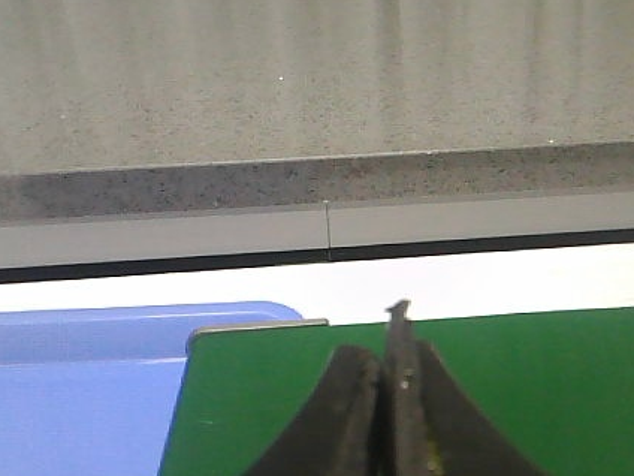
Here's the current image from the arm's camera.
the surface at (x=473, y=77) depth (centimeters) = 68.9
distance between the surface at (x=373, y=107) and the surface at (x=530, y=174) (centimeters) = 15.7
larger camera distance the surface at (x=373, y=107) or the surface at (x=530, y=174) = surface at (x=373, y=107)
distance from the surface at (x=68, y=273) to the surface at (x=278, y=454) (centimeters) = 56.4
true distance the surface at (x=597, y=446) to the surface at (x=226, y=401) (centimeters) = 17.9
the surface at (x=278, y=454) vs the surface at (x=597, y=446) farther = surface at (x=597, y=446)
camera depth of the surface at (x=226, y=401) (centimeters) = 37.5
